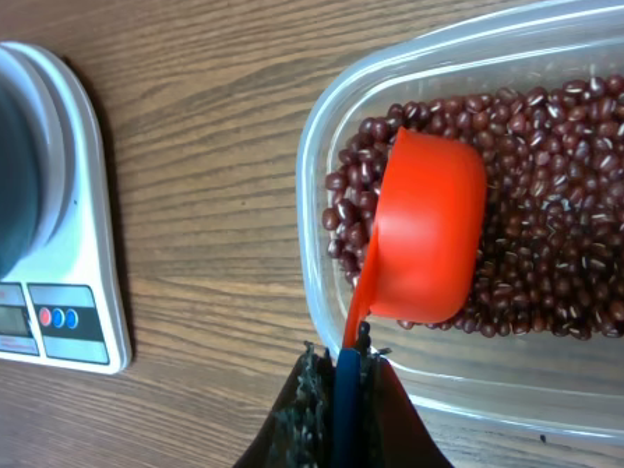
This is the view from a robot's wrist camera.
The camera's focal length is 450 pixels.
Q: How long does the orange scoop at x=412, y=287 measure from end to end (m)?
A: 0.057 m.
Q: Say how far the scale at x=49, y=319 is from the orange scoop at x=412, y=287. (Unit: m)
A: 0.290 m.
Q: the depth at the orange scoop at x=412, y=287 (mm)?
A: 133 mm.
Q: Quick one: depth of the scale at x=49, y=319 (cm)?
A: 30.6 cm.
